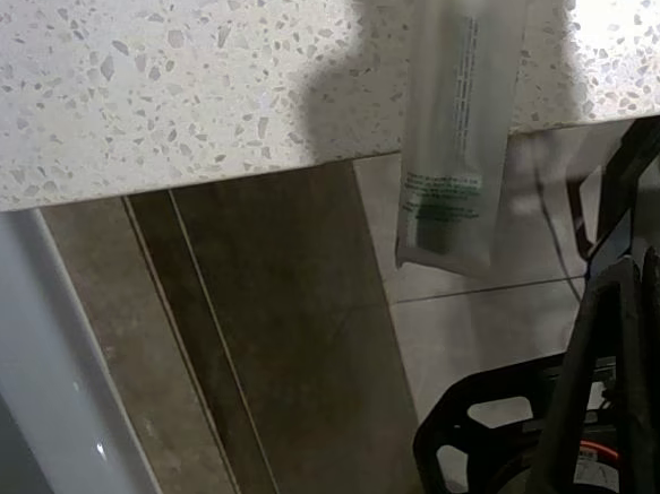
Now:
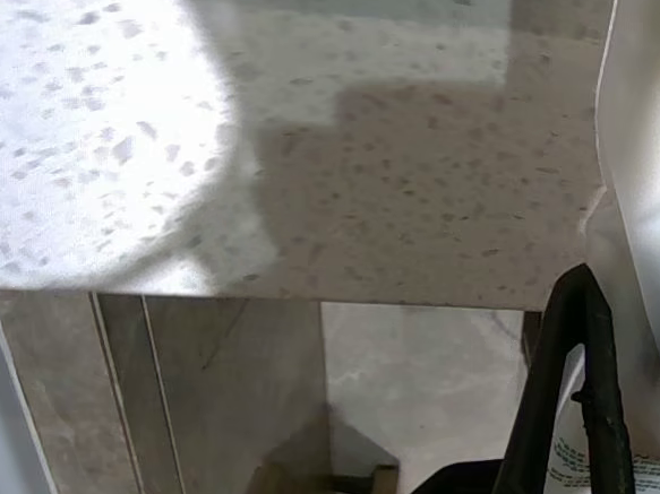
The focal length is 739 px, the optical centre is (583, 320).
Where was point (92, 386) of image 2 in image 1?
[186, 413]
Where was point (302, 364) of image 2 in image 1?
[394, 424]
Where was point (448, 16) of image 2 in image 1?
out of view
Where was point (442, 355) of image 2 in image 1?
hidden
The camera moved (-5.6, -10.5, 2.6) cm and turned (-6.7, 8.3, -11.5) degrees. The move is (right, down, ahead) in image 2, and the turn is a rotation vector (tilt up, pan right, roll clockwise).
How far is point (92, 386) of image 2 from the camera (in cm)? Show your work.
Match in image 1: (186, 413)
Lens distortion: too large to triangulate
Depth ≈ 48.6 cm
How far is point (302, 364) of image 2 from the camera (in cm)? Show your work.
Match in image 1: (394, 424)
Lens distortion: small
Corrected for the turn = (394, 424) rotated by (6.7, -8.3, 11.5) degrees = (268, 288)
Shift in y = 288 - 364 = -76 px
Pixels from centre = 288 - 320 = -32 px
Depth = (focal length * move down - pixels from centre * move ahead) / shift = (739 * (-10.5) - (-32) * 2.6) / (-76) = (-7759.5 - (-83.2)) / (-76) = -7676.3 / (-76) = 101.0 cm
